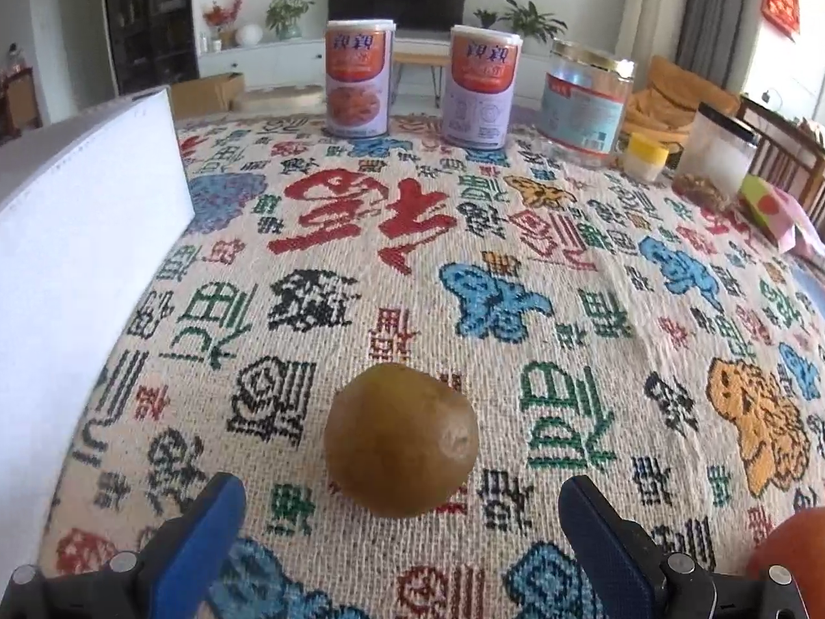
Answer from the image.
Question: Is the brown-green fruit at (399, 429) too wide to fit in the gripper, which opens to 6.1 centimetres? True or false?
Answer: false

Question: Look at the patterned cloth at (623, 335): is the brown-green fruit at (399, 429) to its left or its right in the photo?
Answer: left

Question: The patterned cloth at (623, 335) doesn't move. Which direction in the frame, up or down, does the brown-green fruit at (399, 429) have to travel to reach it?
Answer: up

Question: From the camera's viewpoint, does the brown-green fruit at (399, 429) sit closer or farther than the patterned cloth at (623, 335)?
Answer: closer

